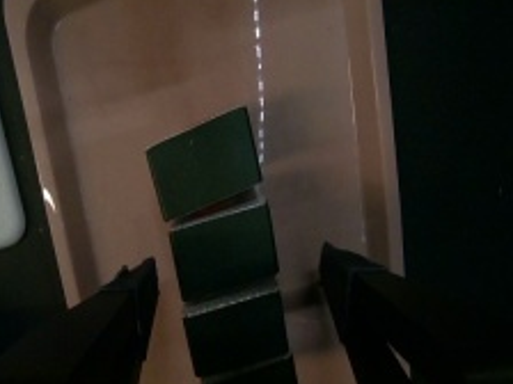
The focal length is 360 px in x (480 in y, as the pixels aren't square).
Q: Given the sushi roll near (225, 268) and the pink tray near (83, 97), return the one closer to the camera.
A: sushi roll
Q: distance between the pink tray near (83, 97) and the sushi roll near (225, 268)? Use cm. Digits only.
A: 8.7
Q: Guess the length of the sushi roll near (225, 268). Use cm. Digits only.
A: 3.7
